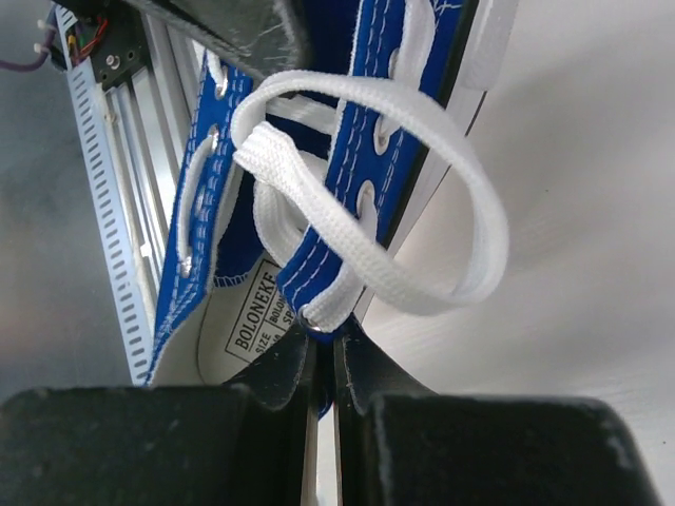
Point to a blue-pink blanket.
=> I don't see the blue-pink blanket anywhere in the frame.
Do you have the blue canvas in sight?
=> yep
